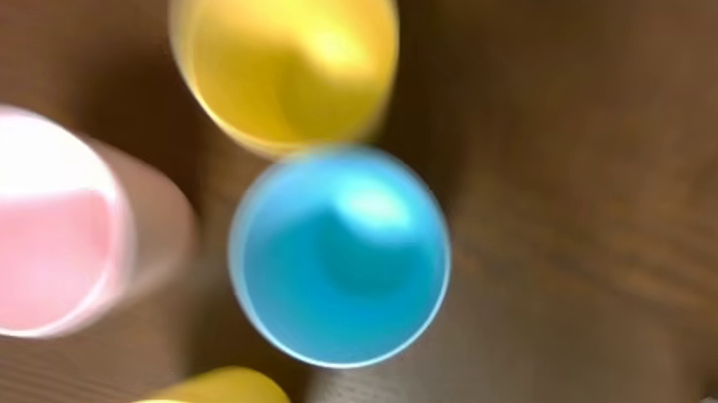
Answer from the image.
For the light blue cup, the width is 8 centimetres.
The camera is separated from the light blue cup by 27 centimetres.
